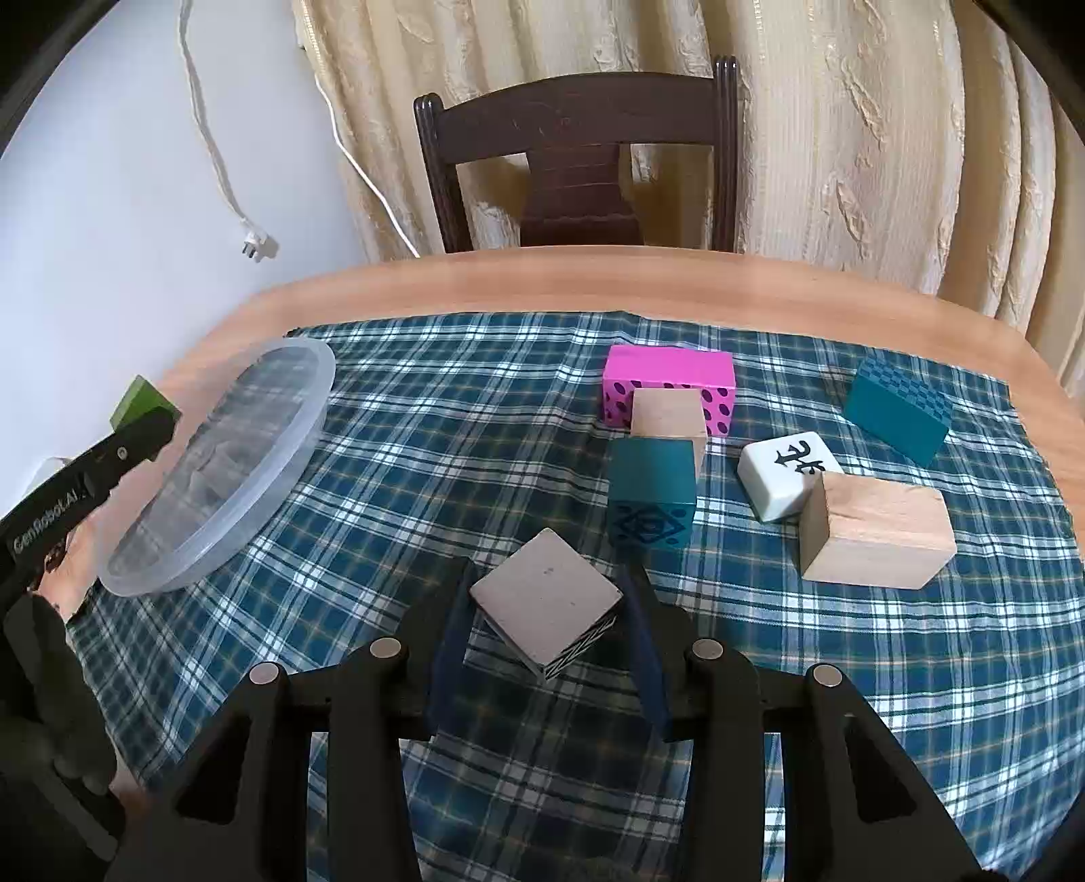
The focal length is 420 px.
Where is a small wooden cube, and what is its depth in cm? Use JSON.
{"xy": [668, 414], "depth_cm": 15.5}
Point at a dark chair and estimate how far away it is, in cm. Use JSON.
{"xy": [577, 136], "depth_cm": 36.5}
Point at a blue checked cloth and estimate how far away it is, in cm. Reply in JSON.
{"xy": [441, 421], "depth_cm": 21.6}
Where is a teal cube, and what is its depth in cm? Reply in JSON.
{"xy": [652, 491], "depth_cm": 13.1}
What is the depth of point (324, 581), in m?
0.155
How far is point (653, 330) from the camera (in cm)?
24.6
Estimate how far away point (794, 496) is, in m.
0.135
